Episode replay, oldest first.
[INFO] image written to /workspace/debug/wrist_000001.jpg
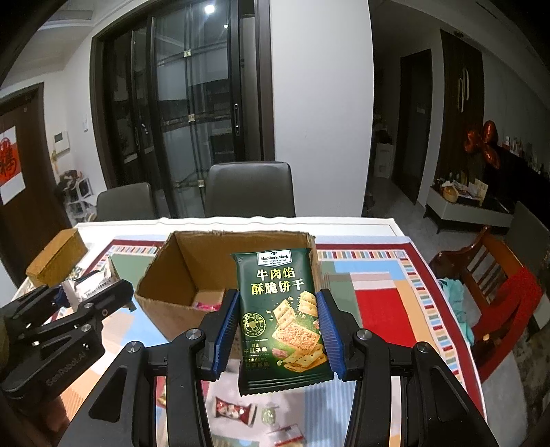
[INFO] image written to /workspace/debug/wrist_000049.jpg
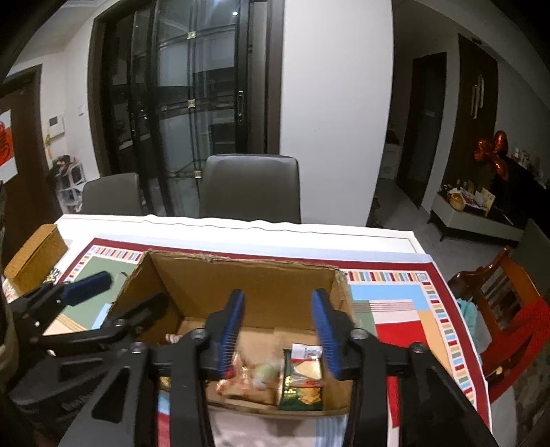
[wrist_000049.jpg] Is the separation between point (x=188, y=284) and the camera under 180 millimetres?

No

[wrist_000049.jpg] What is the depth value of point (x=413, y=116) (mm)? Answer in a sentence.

In camera coordinates, point (x=413, y=116) has a depth of 2220 millimetres.

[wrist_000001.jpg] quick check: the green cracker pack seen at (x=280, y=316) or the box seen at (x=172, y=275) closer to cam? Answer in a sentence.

When the green cracker pack seen at (x=280, y=316) and the box seen at (x=172, y=275) are compared by distance to the camera, the closer is the green cracker pack.

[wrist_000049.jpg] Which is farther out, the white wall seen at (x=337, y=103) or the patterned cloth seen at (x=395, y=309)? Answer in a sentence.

Depth comparison of the white wall seen at (x=337, y=103) and the patterned cloth seen at (x=395, y=309): the farther is the white wall.

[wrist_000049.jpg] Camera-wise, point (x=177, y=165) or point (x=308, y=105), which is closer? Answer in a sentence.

Looking at point (x=177, y=165) and point (x=308, y=105), what sits nearer the lens is point (x=308, y=105).

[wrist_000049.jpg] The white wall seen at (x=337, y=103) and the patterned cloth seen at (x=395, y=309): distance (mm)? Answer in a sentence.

The white wall seen at (x=337, y=103) and the patterned cloth seen at (x=395, y=309) are 1026 millimetres apart.

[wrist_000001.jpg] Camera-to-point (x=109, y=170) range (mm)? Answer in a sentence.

Seen from the camera, point (x=109, y=170) lies at a depth of 1401 millimetres.

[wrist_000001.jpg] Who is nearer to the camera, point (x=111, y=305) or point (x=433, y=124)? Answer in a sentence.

From the camera's viewpoint, the closer of point (x=111, y=305) and point (x=433, y=124) is point (x=111, y=305).

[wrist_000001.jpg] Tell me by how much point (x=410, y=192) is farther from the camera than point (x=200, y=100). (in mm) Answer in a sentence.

Point (x=410, y=192) is more remote from the camera than point (x=200, y=100) by 1327 millimetres.

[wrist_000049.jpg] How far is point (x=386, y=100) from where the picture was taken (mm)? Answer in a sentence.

The distance between the camera and point (x=386, y=100) comes out to 861 millimetres.

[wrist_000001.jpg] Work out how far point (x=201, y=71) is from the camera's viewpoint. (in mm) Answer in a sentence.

The camera depth at point (x=201, y=71) is 1021 millimetres.

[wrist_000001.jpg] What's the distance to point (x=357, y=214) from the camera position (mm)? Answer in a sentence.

The estimated depth of point (x=357, y=214) from the camera is 1405 millimetres.

